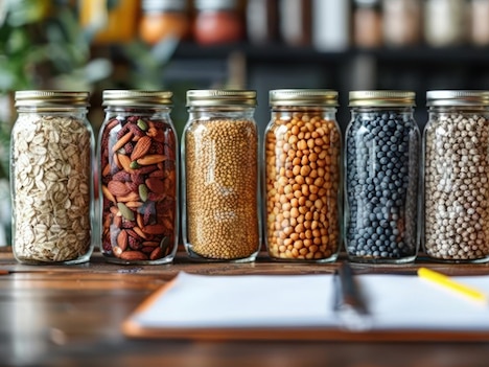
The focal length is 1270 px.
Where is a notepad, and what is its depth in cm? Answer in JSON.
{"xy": [321, 316], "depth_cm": 101.2}
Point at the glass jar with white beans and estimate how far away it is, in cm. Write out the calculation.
Position in the image: (461, 176)
Edges: (461, 90), (461, 261)
Size in pixels = 261 - 90 = 171 px
Actual size ≈ 17.4 cm
Distance from the camera = focal length × actual size / size in pixels = 1270 × 17.4 / 171 = 129.2 cm
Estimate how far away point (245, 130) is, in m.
1.294
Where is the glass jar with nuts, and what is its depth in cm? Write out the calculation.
Position in the image: (138, 178)
Edges: (136, 92), (140, 261)
Size in pixels = √((140 - 136)² + (261 - 92)²) = 169 px
Actual size ≈ 17.1 cm
Distance from the camera = focal length × actual size / size in pixels = 1270 × 17.1 / 169 = 128.5 cm
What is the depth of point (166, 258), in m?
1.292
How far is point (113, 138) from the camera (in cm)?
128.0
